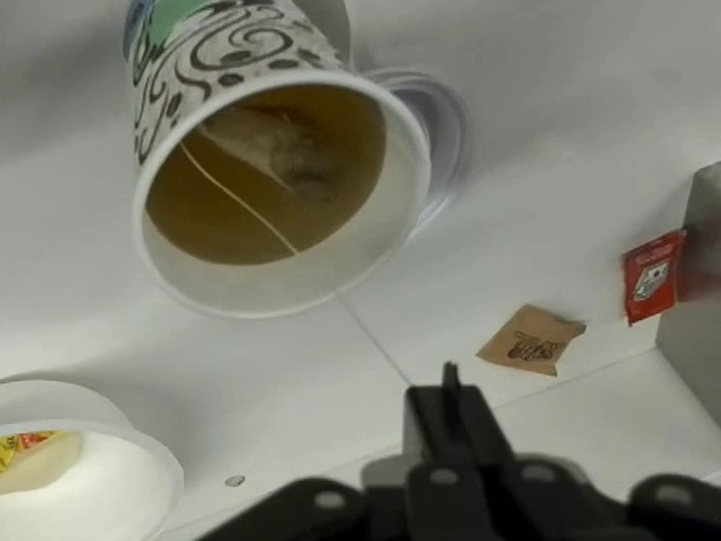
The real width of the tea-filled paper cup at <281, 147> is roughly 4.2 inches.
